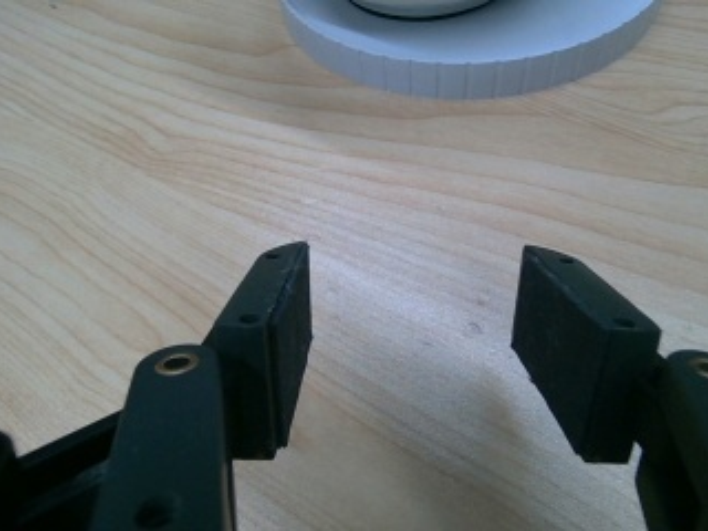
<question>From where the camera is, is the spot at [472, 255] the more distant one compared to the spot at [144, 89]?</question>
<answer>no</answer>
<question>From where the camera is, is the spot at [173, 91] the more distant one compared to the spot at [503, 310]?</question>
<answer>yes</answer>
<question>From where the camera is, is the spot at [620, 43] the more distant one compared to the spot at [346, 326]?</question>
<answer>yes</answer>
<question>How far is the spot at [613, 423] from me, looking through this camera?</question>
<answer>0.074 m</answer>
